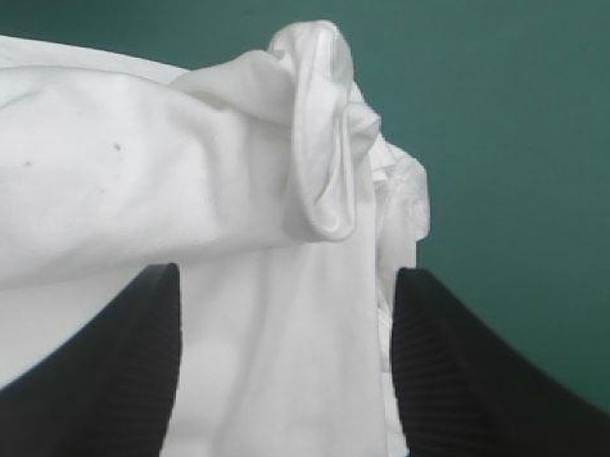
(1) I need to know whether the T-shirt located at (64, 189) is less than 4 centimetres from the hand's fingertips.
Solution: no
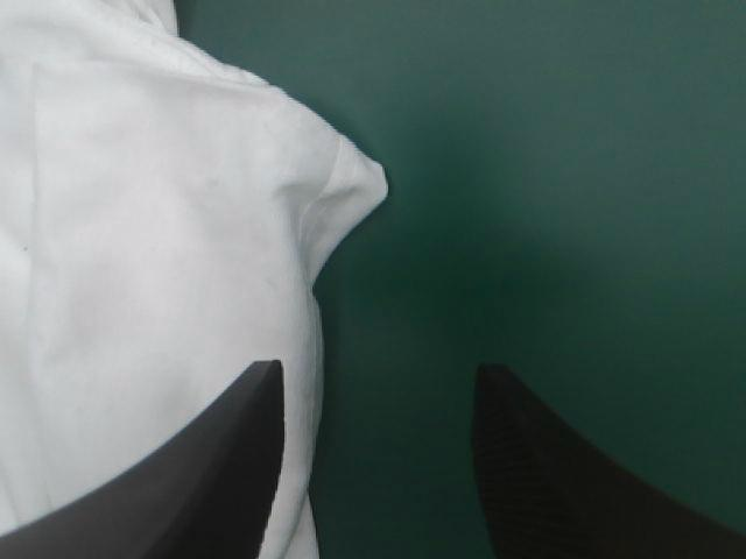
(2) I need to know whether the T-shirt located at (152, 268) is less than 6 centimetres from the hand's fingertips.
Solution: no
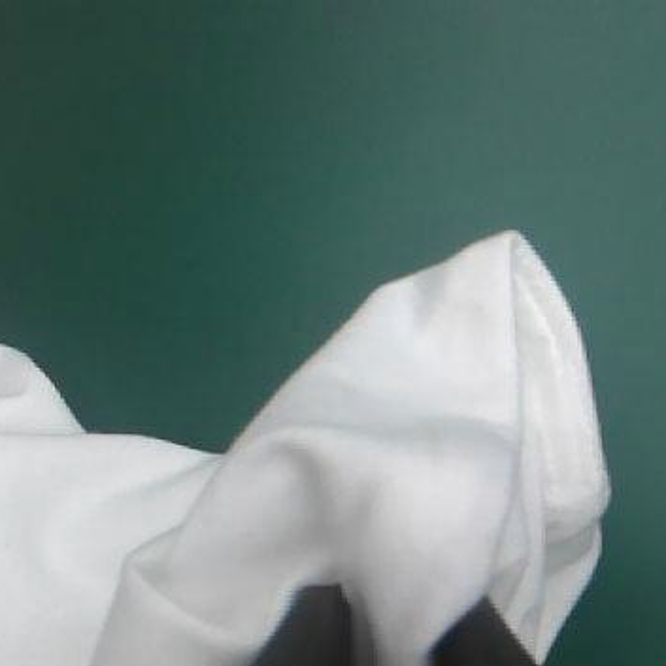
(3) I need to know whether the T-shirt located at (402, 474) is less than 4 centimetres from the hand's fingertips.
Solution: yes
